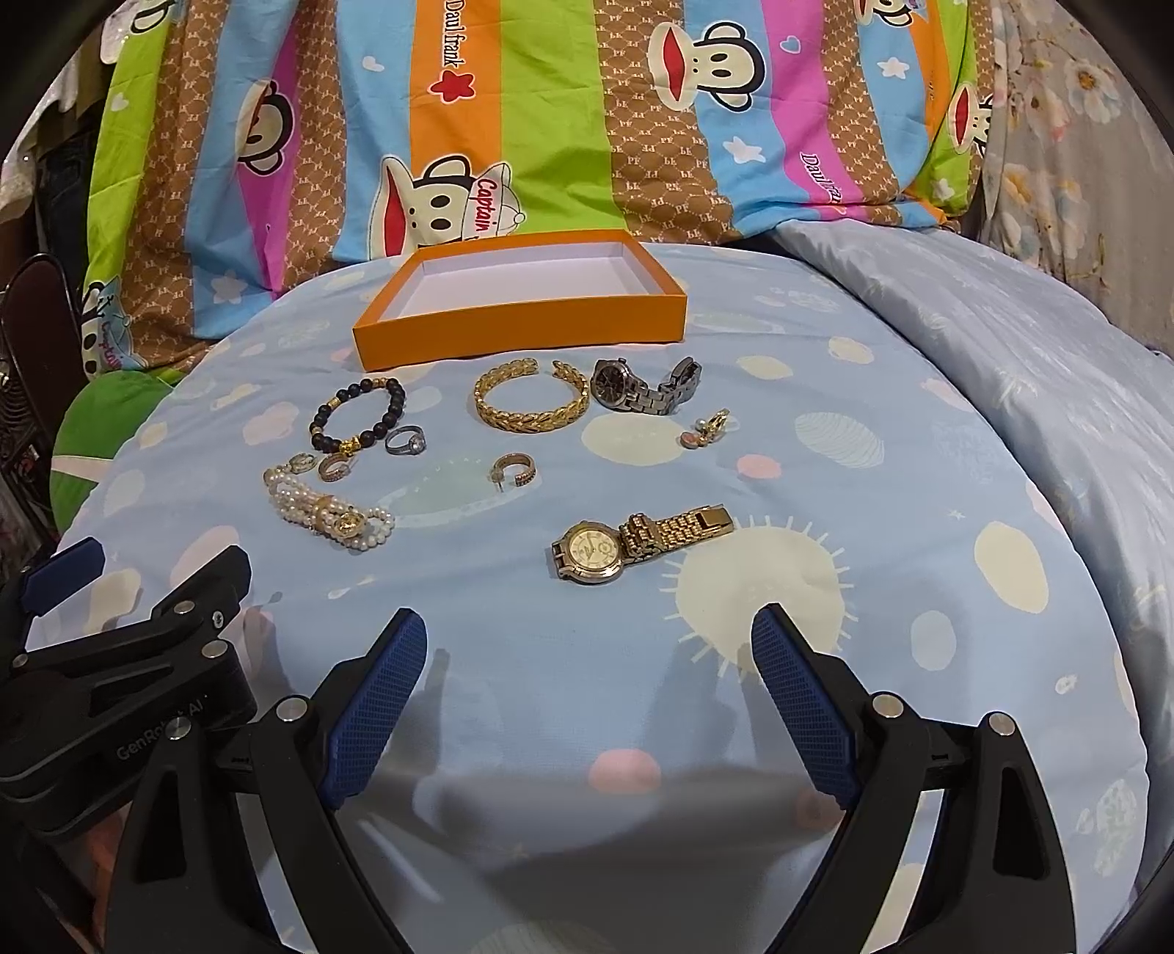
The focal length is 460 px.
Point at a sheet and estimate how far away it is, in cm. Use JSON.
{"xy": [593, 776], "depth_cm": 10.7}
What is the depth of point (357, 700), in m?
0.073
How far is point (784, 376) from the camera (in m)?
0.246
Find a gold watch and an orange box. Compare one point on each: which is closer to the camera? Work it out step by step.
Gold watch: at (593, 551), depth ≈ 15.6 cm
Orange box: at (609, 310), depth ≈ 25.4 cm
Comparison: 15.6 < 25.4
Answer: gold watch
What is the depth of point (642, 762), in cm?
10.9
